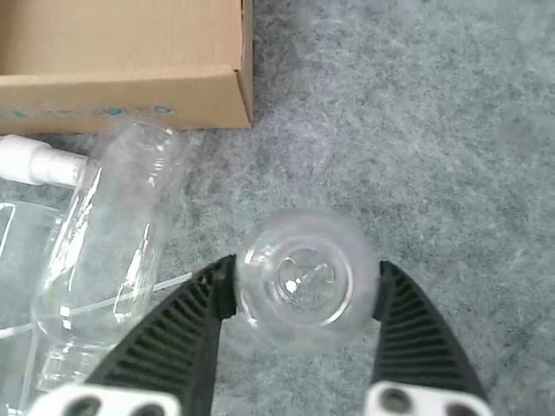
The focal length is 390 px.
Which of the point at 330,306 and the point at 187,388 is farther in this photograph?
the point at 330,306

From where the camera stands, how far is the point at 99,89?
6.75 inches

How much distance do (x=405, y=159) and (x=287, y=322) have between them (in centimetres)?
11.4

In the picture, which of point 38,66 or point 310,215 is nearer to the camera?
point 310,215

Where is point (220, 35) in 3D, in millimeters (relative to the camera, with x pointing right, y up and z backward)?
(-36, 98, -221)

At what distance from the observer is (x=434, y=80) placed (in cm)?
20.6

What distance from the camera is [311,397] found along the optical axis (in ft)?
0.586

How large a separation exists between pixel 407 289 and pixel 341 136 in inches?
4.24

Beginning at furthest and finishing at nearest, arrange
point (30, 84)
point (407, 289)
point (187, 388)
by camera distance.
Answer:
point (30, 84)
point (407, 289)
point (187, 388)

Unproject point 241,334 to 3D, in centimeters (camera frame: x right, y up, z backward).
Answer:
(-2.1, -6.0, -18.7)

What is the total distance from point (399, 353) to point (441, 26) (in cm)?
18.8

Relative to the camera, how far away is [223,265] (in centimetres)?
12.6

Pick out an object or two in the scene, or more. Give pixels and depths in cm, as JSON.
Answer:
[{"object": "open brown cardboard box", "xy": [131, 77], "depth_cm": 16.5}]

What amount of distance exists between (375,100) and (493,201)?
0.078m

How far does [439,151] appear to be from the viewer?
0.198 m

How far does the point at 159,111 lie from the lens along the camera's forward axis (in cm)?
19.0

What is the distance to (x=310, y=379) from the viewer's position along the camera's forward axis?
0.180 m

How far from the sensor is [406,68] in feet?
0.682
